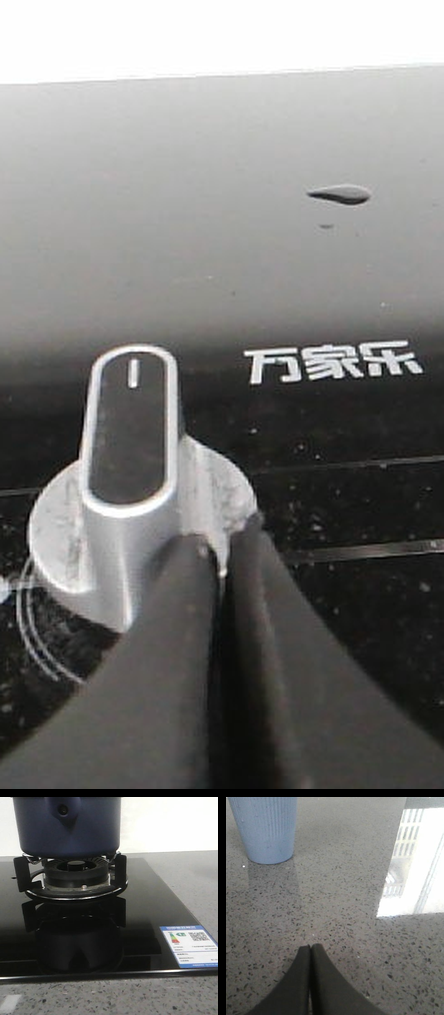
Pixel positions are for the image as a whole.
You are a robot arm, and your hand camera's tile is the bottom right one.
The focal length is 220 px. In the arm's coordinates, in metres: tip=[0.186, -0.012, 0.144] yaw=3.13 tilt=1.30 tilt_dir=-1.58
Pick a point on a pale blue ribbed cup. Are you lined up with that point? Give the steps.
Pale blue ribbed cup: at (264, 826)
Spot straight below the gripper: (315, 994)
Offset right in the image ≈ -0.046 m
Offset up in the image ≈ 0.154 m
Image right, in the arm's axes = (cos(yaw), sin(yaw)) = (cos(3.13), sin(3.13)) = (-1.000, 0.012)
Image up, in the arm's axes = (-sin(yaw), cos(yaw)) = (-0.012, -1.000)
Move = offset right · image right + offset up · image up = -0.046 · (-1.000, 0.012) + 0.154 · (-0.012, -1.000) = (0.044, -0.155) m
Target = tip + move = (0.186, -0.012) + (0.044, -0.155) = (0.230, -0.167) m
Distance to move = √(0.044² + (-0.155)²) = 0.161 m
Lined up (within 0.02 m)? 0.161 ≥ 0.02, so no
